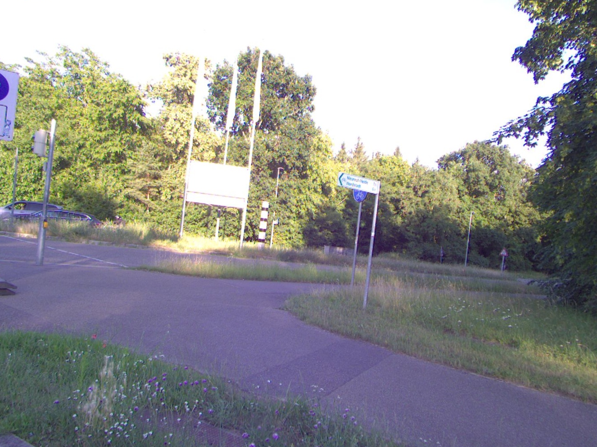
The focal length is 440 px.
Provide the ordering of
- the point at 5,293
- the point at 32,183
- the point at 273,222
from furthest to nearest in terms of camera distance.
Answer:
the point at 273,222, the point at 32,183, the point at 5,293

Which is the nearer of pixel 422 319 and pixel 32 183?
pixel 422 319

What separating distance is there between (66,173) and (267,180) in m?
19.4

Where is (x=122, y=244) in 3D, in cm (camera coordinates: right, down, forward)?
(-797, 92, 1990)

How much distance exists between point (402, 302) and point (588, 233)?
188 inches

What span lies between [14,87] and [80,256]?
967 cm

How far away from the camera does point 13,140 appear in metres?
6.18

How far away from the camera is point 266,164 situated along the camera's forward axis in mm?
50809

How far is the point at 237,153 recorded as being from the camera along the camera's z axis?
152 ft

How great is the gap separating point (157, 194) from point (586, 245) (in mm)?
40625

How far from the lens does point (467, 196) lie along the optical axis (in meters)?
72.4

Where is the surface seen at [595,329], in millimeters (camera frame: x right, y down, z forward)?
(6348, 2186, 9321)

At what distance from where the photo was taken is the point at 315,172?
55.3 meters

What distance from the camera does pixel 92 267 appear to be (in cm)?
1221

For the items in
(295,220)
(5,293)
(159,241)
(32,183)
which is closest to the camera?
(5,293)

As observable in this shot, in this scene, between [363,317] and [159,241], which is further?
[159,241]

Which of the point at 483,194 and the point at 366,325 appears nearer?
the point at 366,325

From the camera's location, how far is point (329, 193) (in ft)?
199

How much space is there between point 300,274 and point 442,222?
176ft

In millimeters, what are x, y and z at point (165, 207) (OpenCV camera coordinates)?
(-13644, -1571, 45102)

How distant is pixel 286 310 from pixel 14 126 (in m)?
5.12

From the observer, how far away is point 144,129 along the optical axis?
1995 inches

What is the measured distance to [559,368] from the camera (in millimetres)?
5796
